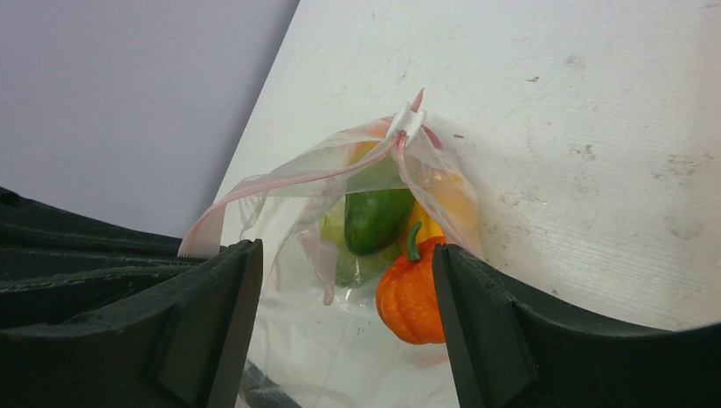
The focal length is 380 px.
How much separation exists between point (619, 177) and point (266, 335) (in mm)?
423

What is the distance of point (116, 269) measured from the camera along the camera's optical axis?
12.9 cm

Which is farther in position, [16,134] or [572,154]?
[16,134]

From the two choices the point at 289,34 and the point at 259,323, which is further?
the point at 289,34

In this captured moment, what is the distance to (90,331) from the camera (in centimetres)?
5.6

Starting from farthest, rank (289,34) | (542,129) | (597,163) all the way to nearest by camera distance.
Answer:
1. (289,34)
2. (542,129)
3. (597,163)

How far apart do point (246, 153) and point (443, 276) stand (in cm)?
55.7

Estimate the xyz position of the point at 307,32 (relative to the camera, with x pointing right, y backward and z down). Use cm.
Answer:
(-9.1, -63.7, -29.0)

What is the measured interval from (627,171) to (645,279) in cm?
8.9

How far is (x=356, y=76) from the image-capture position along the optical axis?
0.54 m

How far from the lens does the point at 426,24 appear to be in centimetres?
49.1

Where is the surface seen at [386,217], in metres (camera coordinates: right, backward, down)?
(0.020, -0.301, 0.011)

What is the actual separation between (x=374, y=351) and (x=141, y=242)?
30.8 centimetres

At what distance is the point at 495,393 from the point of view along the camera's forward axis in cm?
8.8

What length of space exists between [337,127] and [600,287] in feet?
1.18

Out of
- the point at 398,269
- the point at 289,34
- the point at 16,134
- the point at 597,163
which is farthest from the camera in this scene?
the point at 289,34

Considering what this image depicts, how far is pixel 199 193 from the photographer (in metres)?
0.65

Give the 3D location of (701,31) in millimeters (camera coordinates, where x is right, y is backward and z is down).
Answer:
(284, -317, -144)

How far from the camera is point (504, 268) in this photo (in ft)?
1.15

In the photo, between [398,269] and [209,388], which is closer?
[209,388]

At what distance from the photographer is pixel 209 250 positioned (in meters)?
0.15

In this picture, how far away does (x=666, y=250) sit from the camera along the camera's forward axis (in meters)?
0.29

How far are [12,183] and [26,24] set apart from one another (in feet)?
0.63
